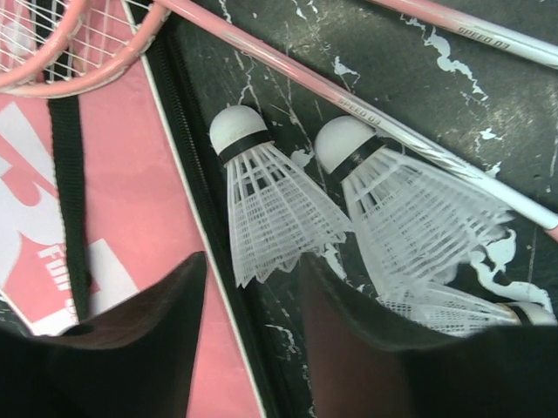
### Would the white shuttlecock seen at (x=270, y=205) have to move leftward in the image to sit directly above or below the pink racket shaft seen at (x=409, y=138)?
no

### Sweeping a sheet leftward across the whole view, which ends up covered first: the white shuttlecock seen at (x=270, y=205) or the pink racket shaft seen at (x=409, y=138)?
the pink racket shaft

